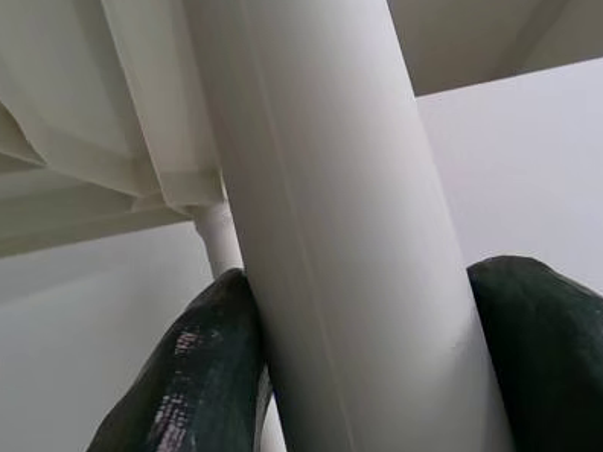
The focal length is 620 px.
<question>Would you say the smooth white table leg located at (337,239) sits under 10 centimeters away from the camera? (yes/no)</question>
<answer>Yes</answer>
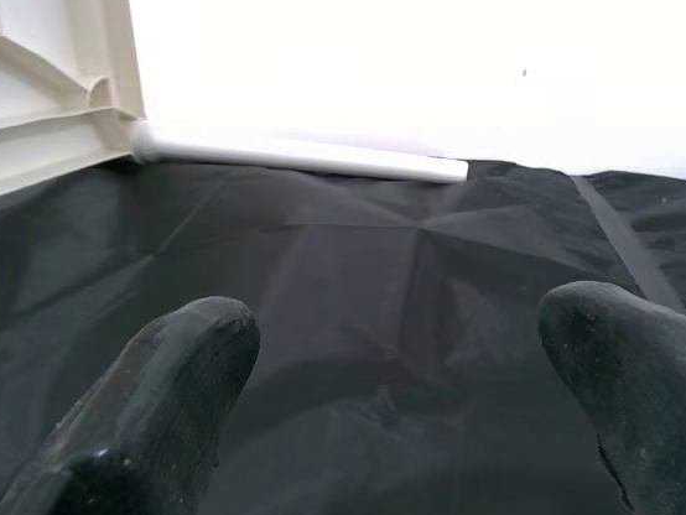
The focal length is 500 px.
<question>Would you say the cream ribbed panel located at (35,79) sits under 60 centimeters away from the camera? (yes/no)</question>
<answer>Yes</answer>
